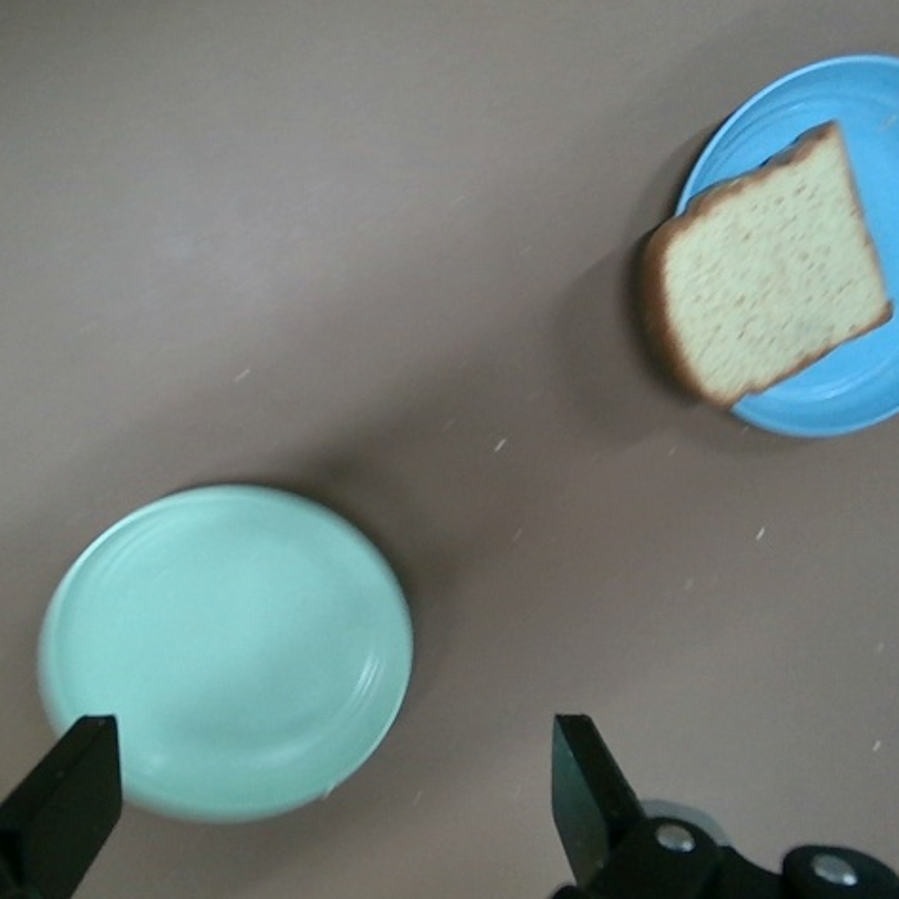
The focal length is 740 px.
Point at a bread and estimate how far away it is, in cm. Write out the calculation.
Pixel: (761, 277)
Endpoints: (652, 339), (862, 217)
Size in the image = √((862 − 652)² + (339 − 217)²) = 243 px
Actual size ≈ 13.3 cm
Depth = focal length × actual size ÷ size in the image = 740 × 13.3 ÷ 243 = 40.5 cm
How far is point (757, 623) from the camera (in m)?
0.472
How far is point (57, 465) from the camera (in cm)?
39.4
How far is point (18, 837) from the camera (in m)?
0.112
